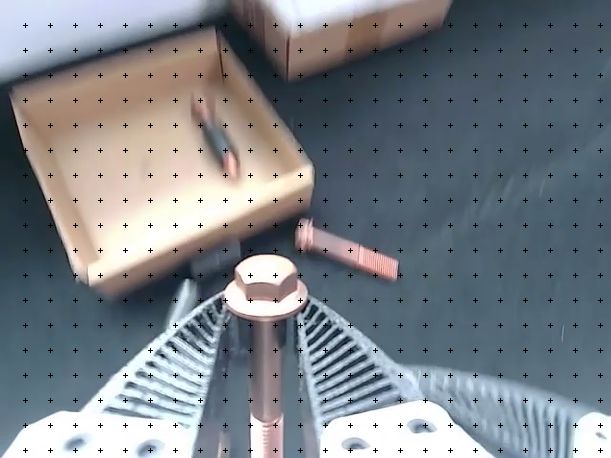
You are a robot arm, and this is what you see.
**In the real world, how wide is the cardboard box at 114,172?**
6.6 inches

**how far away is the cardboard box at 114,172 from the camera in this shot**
12.6 inches

